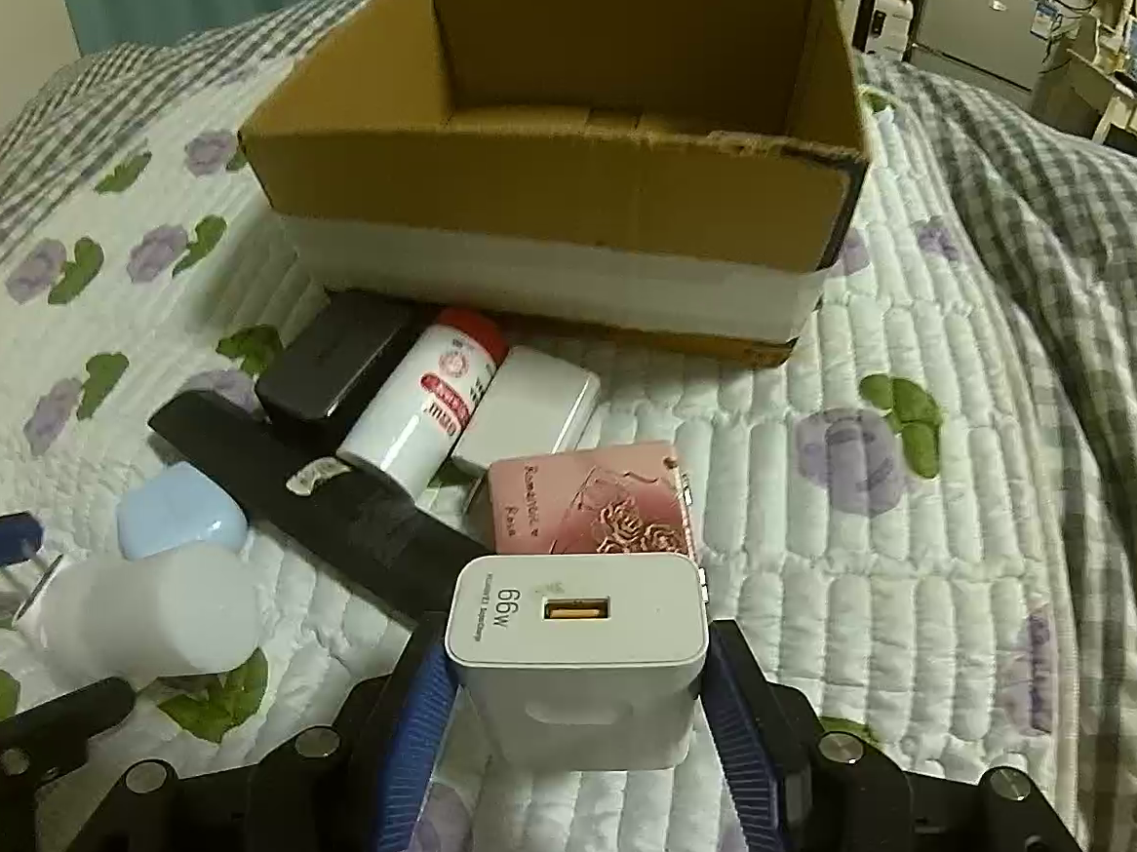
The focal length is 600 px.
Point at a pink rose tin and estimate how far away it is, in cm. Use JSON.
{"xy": [591, 502], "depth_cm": 19.8}
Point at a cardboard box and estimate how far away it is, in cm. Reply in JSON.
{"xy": [581, 210], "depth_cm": 17.2}
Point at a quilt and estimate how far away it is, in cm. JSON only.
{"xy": [922, 658], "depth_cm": 16.2}
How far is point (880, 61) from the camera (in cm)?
39.2
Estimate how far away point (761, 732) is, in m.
0.079
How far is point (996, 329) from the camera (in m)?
0.218
